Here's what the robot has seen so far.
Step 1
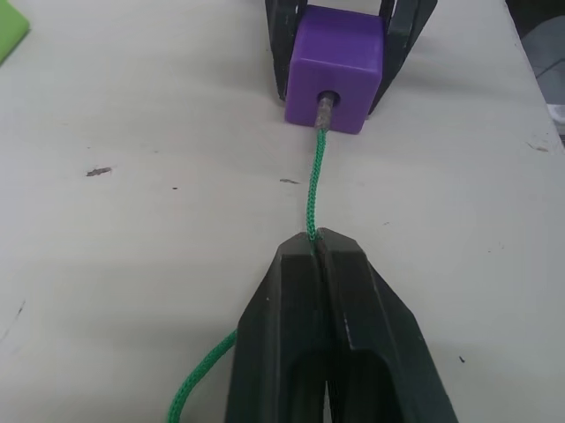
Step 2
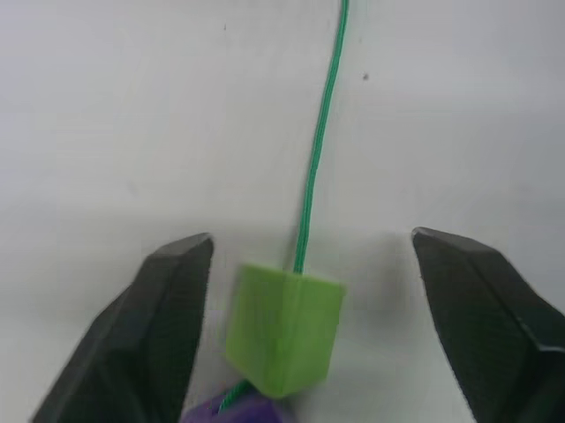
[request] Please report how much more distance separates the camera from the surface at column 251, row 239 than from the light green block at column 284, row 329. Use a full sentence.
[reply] The depth gap between the light green block at column 284, row 329 and the farther surface at column 251, row 239 is 2.1 cm.
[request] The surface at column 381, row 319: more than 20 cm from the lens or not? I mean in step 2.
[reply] no
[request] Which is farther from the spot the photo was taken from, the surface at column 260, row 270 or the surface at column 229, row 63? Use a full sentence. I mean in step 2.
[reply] Of the surface at column 260, row 270 and the surface at column 229, row 63, the camera is farther from the surface at column 229, row 63.
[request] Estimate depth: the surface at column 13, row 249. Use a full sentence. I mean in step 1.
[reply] In camera coordinates, the surface at column 13, row 249 has a depth of 9.5 cm.
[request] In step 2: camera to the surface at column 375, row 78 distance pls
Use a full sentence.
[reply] The distance between the lens and the surface at column 375, row 78 is 11.5 cm.
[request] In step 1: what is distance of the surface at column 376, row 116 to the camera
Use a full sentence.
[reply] The estimated depth of the surface at column 376, row 116 from the camera is 13.0 cm.
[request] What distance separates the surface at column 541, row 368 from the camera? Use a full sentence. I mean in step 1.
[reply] The surface at column 541, row 368 has a depth from the camera of 8.8 cm.
